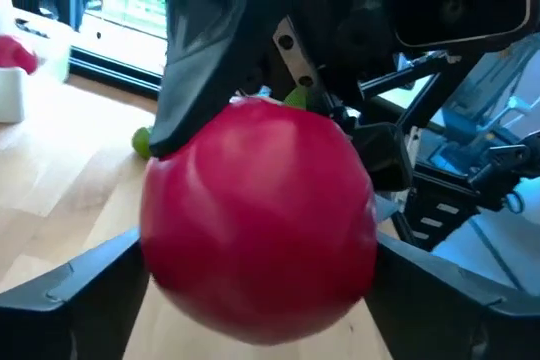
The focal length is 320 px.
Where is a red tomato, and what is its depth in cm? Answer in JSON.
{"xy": [257, 240], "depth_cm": 7.7}
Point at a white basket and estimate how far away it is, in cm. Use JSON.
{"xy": [8, 89], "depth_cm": 39.4}
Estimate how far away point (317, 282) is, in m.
0.079
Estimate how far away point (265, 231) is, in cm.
7.6
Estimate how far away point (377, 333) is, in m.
0.361
